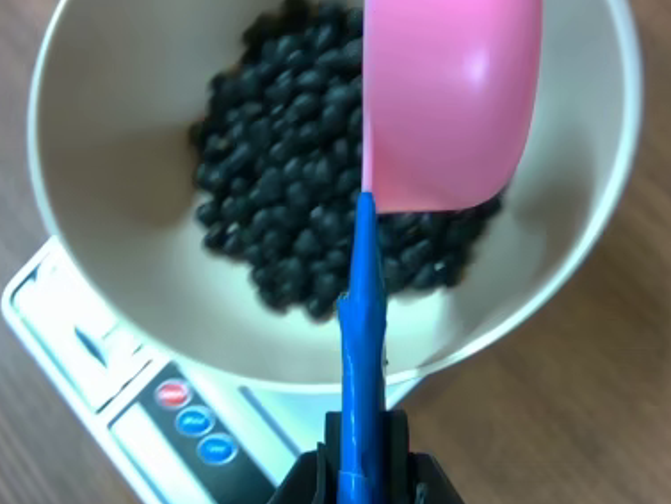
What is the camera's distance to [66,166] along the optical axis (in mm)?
177

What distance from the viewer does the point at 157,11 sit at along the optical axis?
20.1 centimetres

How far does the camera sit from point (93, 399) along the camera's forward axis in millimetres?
241

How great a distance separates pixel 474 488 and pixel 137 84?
0.645 feet

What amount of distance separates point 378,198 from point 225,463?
141 mm

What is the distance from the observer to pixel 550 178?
18.4 centimetres

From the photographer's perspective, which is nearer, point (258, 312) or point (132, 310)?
point (132, 310)

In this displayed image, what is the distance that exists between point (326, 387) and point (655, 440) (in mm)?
154

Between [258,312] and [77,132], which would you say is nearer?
[77,132]

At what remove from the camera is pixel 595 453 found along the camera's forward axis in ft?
0.718

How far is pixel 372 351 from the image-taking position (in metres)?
0.089

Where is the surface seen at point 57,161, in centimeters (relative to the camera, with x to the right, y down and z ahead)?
(-8.1, -2.6, 17.4)

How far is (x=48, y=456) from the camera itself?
256 mm

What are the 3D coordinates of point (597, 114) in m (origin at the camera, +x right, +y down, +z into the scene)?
(0.074, -0.039, 0.159)

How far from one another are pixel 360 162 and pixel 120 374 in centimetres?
13.2

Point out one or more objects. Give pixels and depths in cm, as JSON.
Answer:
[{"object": "pink scoop", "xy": [451, 75], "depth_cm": 11.4}]

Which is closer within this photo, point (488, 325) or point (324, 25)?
point (488, 325)

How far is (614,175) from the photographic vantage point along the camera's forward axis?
14.0cm
